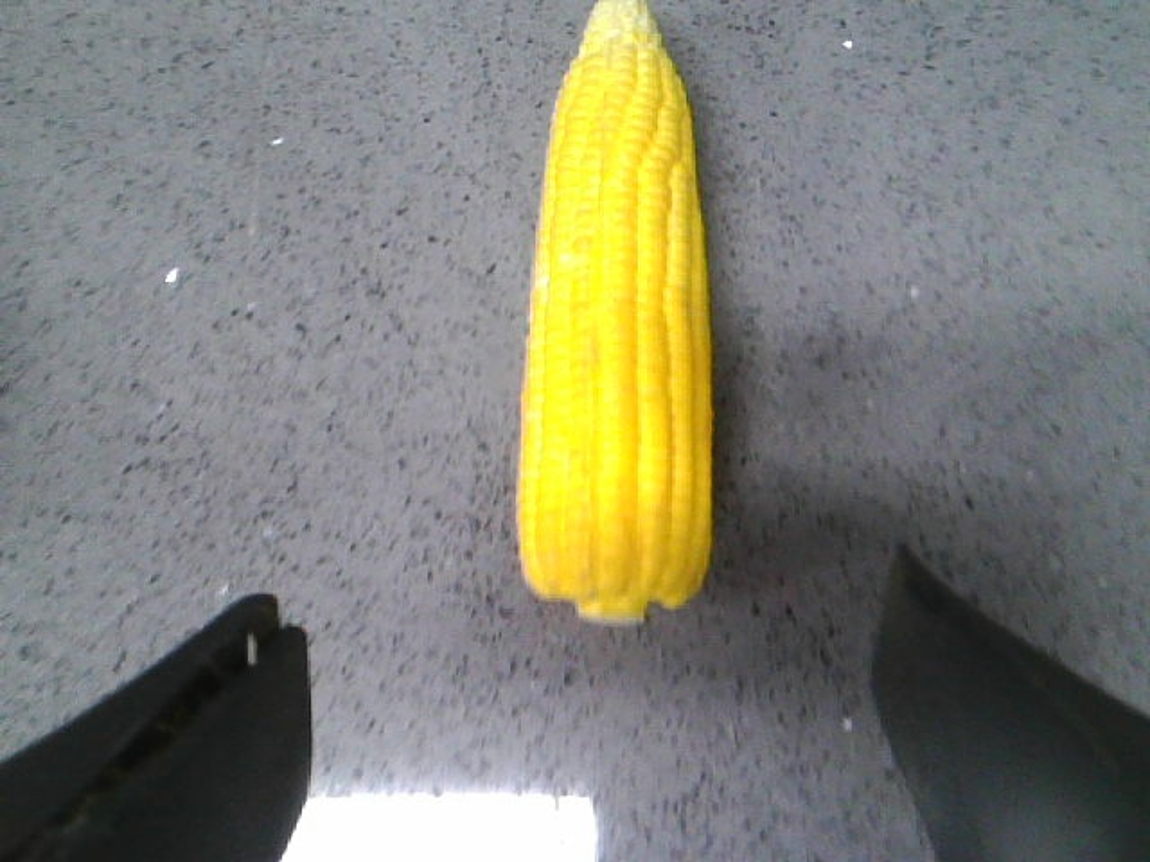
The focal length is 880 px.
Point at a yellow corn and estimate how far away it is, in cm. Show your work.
Pixel: (617, 387)
Endpoints: (530, 310), (708, 310)
Apparent span = 708 - 530 = 178 px
Real span ≈ 4.8 cm
Distance from the camera = focal length · real span / apparent span = 880 · 4.8 / 178 = 23.7 cm
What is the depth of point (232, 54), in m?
0.309
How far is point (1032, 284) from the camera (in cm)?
27.0
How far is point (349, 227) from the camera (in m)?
0.289
